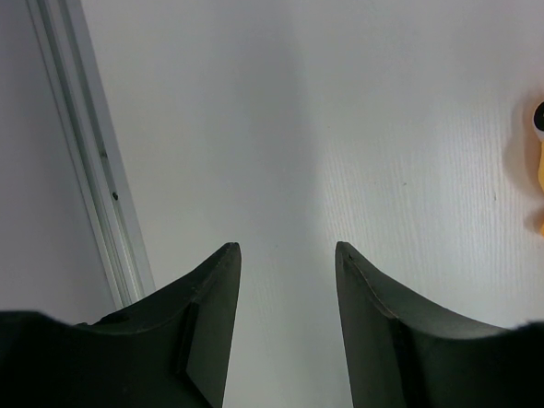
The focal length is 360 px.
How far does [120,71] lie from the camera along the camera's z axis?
347 mm

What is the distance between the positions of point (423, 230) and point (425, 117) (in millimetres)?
108

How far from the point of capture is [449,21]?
31.0 centimetres

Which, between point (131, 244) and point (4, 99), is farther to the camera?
point (131, 244)

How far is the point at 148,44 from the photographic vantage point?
339 millimetres

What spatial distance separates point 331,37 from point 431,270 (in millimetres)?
242

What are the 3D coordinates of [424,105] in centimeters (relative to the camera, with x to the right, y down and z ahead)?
(14.0, -9.1, 32.5)

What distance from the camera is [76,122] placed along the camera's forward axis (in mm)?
378

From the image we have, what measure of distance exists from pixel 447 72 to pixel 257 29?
0.176 metres

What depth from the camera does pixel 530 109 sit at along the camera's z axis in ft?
1.037

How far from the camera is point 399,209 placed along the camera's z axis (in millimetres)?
344

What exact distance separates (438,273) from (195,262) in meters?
0.245

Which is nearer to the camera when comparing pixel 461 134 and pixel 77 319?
pixel 461 134

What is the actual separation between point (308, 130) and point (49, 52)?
10.63 inches

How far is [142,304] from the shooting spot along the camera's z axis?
85 millimetres

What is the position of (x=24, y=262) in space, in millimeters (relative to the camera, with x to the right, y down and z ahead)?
(-214, 50, 315)

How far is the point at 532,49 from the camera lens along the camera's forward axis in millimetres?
307

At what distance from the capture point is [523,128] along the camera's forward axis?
320 mm

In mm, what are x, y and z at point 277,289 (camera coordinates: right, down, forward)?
(5, 88, 370)

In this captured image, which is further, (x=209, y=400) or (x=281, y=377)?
(x=281, y=377)

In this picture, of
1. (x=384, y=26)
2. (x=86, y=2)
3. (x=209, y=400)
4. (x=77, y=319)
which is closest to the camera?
(x=209, y=400)

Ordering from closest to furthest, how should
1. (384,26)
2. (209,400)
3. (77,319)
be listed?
(209,400), (384,26), (77,319)

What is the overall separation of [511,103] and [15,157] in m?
0.445
